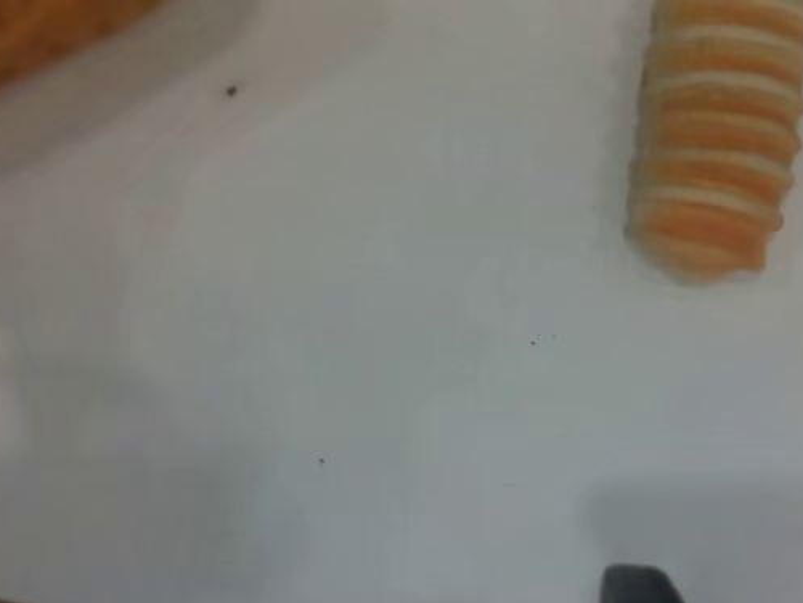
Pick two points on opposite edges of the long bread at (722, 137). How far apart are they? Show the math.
True size ≈ 6.2 cm
Edge pixels: (638, 126), (800, 147)
Size in the image = √((800 − 638)² + (147 − 126)²) = 163 px
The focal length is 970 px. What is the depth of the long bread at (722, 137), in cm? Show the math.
Depth = focal length × true size ÷ size in the image = 970 × 6.2 ÷ 163 = 36.9 cm
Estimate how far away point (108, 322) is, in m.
0.440
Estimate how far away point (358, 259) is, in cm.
42.8
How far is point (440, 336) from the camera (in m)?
0.420
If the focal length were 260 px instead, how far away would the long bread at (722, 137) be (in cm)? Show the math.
Depth = focal length × true size ÷ size in the image = 260 × 6.2 ÷ 163 = 9.9 cm
